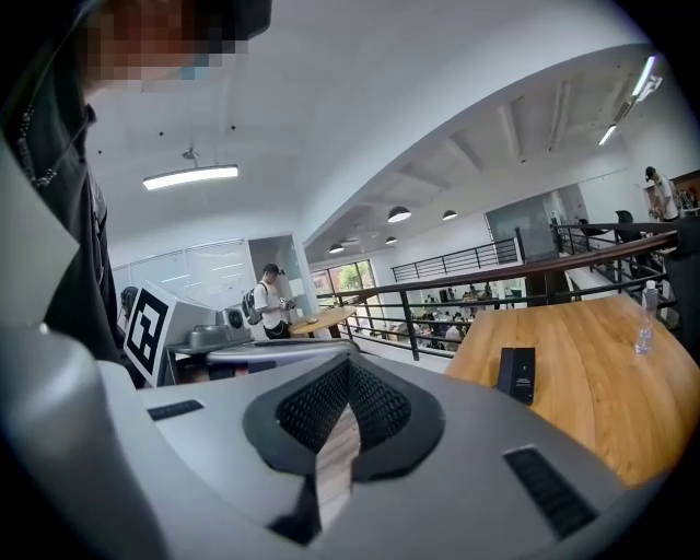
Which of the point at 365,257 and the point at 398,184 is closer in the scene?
the point at 398,184

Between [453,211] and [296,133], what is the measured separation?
14.120 ft

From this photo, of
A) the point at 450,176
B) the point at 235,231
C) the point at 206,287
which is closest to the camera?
the point at 206,287

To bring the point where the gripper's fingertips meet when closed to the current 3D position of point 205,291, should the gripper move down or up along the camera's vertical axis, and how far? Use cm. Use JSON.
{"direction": "down", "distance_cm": 14.8}

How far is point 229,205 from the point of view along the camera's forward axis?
208.3 centimetres

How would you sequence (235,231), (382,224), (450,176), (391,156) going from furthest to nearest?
(382,224)
(450,176)
(235,231)
(391,156)

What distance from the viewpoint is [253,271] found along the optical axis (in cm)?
217.8

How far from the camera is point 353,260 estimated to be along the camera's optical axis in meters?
6.128

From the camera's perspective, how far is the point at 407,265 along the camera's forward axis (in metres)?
6.263

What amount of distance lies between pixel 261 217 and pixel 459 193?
5345 mm

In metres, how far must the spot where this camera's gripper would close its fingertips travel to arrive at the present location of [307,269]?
2.629

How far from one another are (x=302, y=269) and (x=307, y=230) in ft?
2.063

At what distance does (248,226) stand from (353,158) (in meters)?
1.794

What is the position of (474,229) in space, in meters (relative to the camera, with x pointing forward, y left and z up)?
(4.370, -3.854, 1.479)

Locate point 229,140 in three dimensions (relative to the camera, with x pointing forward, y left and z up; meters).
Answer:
(1.413, 1.481, 1.666)

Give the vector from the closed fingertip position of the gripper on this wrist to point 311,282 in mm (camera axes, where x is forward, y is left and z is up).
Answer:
(2537, 627, -47)

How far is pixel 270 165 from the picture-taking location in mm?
2099

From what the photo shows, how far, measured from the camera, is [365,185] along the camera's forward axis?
1.434m

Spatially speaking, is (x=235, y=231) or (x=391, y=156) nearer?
(x=391, y=156)

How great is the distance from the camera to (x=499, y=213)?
373.6cm

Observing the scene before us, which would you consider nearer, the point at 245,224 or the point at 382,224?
the point at 245,224

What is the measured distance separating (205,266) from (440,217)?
6178mm

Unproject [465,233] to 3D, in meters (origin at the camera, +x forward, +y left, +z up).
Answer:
(4.602, -3.676, 1.377)

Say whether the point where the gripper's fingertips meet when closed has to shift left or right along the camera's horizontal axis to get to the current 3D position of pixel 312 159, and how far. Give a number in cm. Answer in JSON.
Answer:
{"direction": "left", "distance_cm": 51.7}

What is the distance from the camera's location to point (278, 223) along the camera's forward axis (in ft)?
8.073

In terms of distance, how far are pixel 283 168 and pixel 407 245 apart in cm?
523.8

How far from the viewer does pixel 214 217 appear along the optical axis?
6.406ft
